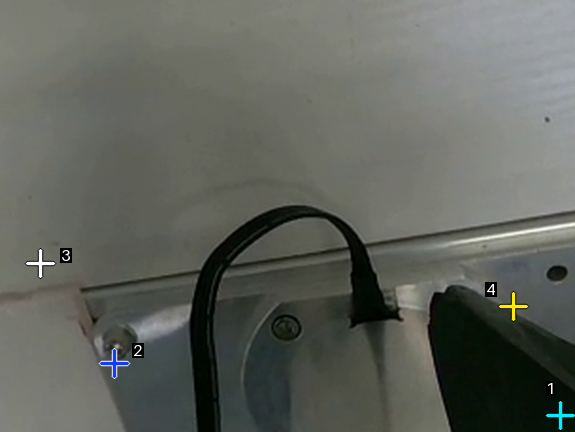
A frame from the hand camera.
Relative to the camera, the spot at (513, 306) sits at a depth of 23.3 cm.
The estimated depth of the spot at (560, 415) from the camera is 9.3 cm.
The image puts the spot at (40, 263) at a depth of 25.9 cm.
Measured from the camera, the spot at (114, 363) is 25.5 cm away.
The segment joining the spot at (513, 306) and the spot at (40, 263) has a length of 15.9 cm.
